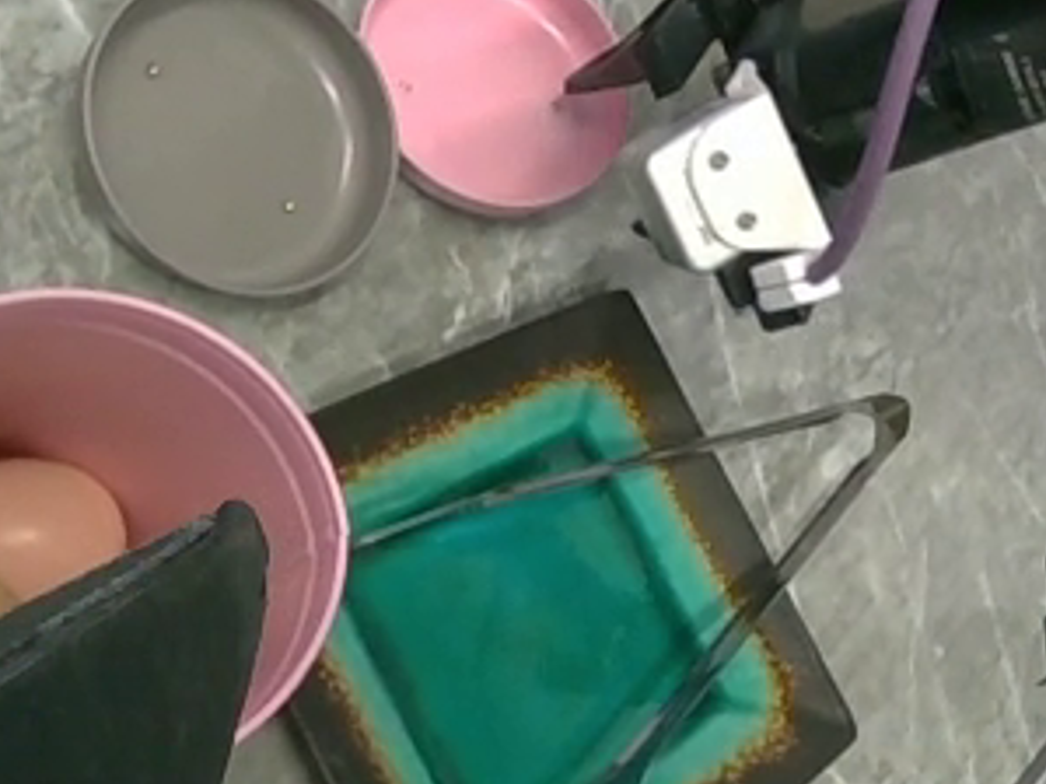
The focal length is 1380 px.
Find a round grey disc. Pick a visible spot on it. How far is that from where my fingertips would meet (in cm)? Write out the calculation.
Where the fingertips would meet: at (651, 553), depth ≈ 14.9 cm
Round grey disc: at (239, 134), depth ≈ 48.7 cm
Forward = object depth - fingertip depth = 48.7 - 14.9 = 33.8 cm
Right of the fingertips ≈ -16.0 cm
Down from the fingertips ≈ -10.9 cm
Distance = √(forward² + right² + down²) = √(33.8² + (-16.0)² + (-10.9)²) = 39.0 cm
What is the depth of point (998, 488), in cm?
69.8
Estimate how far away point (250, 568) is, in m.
0.149
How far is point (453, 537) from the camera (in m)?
0.484
